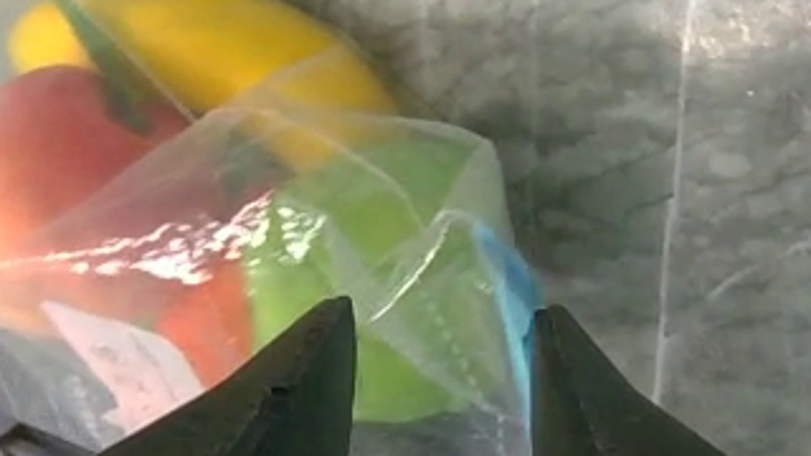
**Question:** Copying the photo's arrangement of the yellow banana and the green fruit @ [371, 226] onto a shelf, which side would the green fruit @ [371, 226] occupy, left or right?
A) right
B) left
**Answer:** A)

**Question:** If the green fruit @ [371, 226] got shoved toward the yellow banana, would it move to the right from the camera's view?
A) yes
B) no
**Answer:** B)

